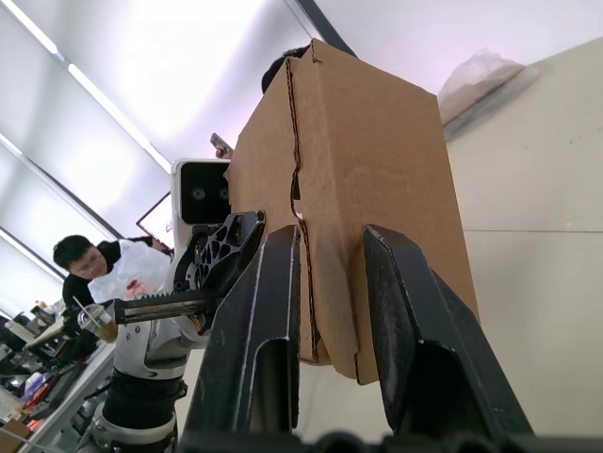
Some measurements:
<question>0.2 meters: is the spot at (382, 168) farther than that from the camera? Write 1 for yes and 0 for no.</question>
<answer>0</answer>
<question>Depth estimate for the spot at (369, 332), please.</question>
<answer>0.096 meters</answer>
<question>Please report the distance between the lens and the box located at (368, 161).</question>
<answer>0.113 meters</answer>
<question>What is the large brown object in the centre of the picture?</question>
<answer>It is a cardboard box.</answer>
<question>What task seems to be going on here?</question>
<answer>Handling a cardboard box</answer>
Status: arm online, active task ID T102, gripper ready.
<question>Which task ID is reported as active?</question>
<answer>The active task ID is T102.</answer>
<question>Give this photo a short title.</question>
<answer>Robot grippers at work indoors</answer>
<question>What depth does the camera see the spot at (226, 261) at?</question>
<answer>0.155 meters</answer>
